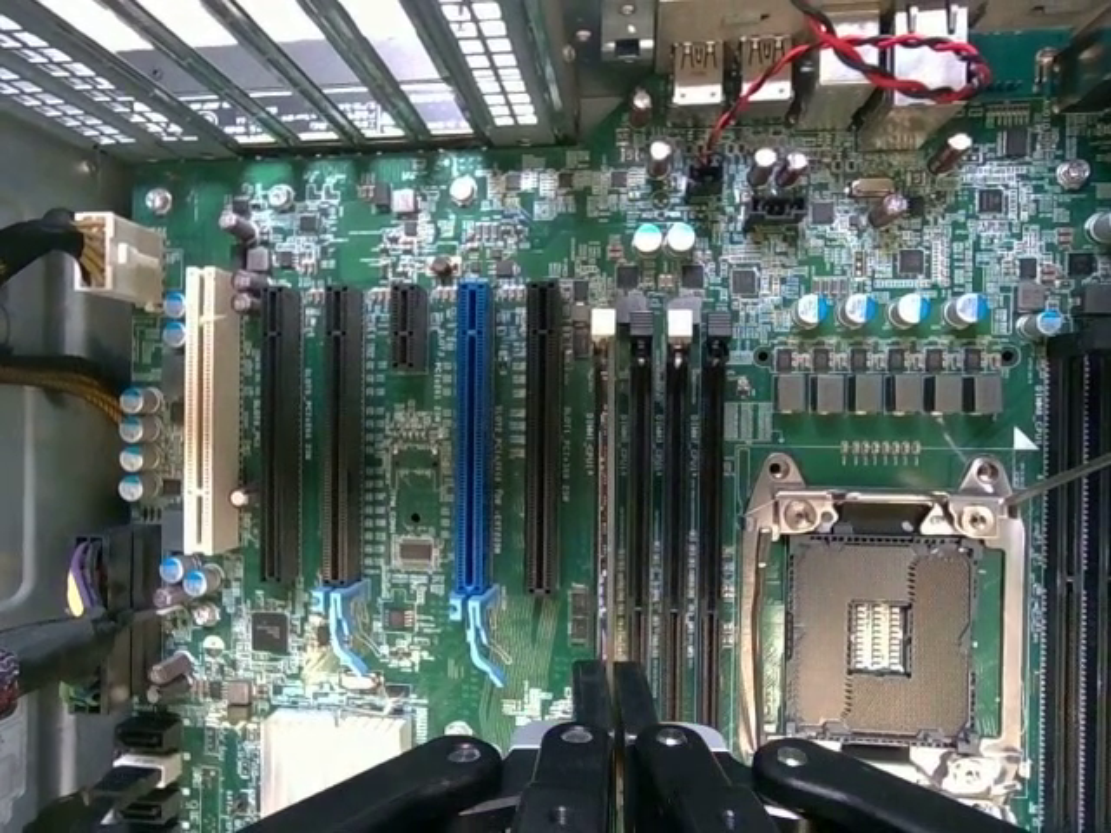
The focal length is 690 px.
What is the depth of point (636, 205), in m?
0.202
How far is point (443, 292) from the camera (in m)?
0.208
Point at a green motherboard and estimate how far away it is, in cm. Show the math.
Pixel: (820, 400)
Endpoints: (239, 434), (1045, 431)
Apparent size = sqrt((1045 - 239)^2 + (434 - 431)^2) = 806 px
Real size: about 23.7 cm
Distance = focal length * real size / apparent size = 690 * 23.7 / 806 = 20.3 cm
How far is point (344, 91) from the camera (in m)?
0.176
